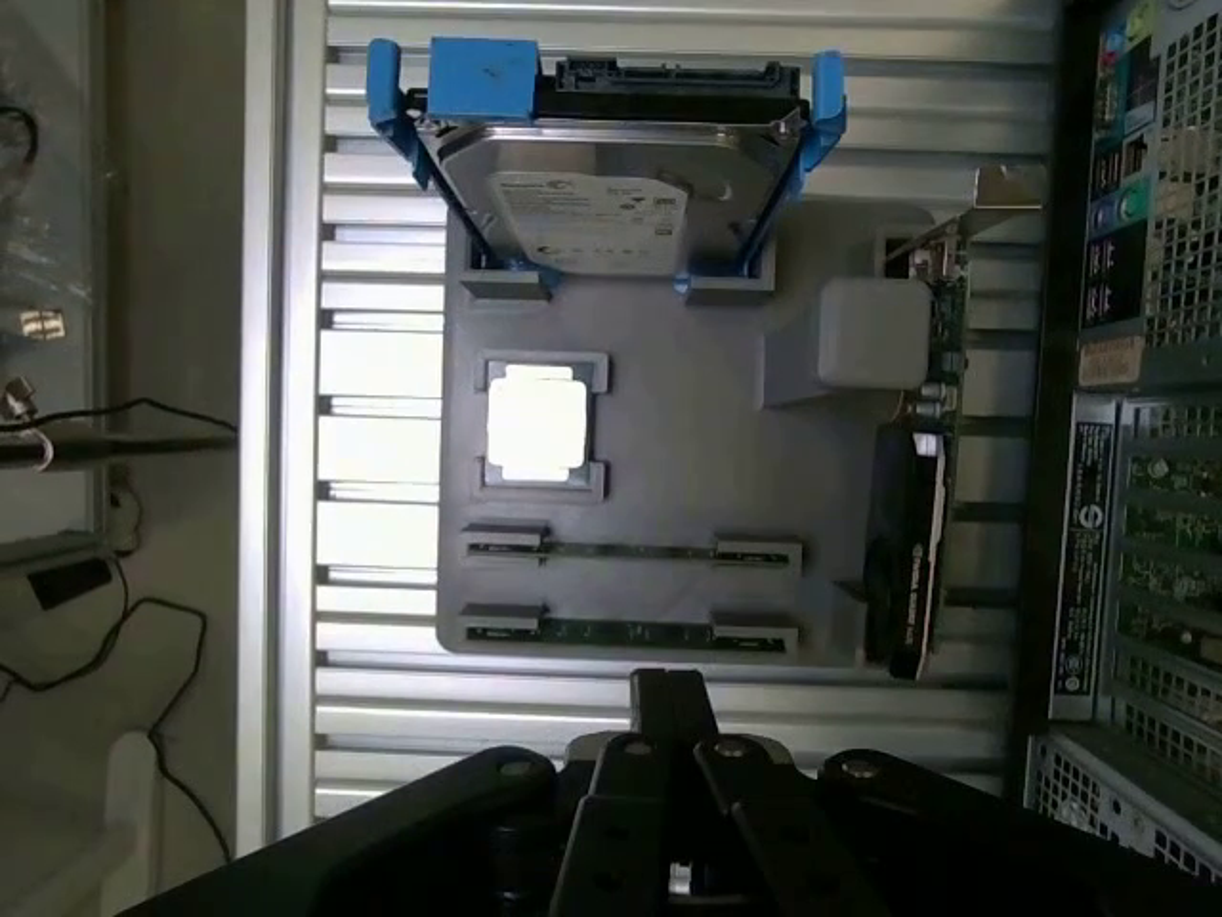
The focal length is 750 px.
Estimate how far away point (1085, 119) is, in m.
0.308
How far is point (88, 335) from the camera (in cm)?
109.0
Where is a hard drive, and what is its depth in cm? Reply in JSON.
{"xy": [596, 167], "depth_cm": 20.7}
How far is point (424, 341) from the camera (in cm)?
34.6
